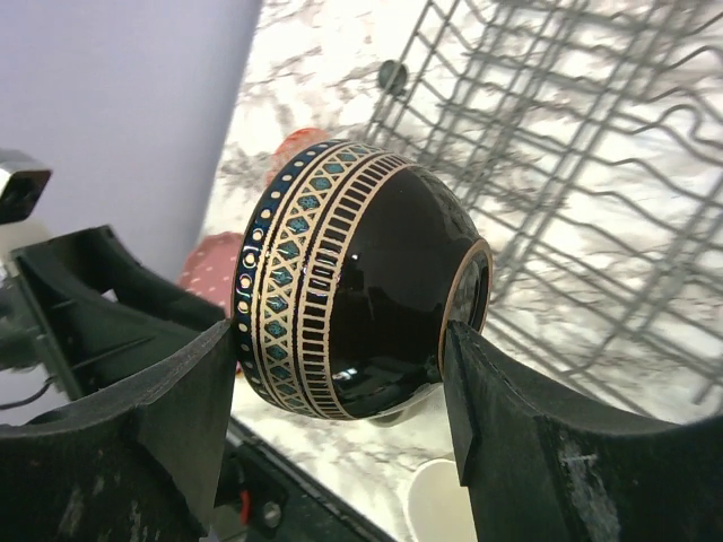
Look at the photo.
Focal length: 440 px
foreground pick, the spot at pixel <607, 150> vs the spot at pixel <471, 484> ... spot at pixel <471, 484>
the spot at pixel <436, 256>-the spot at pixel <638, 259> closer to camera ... spot at pixel <436, 256>
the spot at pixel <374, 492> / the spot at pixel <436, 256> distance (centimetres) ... 43.5
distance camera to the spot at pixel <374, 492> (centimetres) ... 49.0
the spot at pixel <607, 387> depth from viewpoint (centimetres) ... 36.9
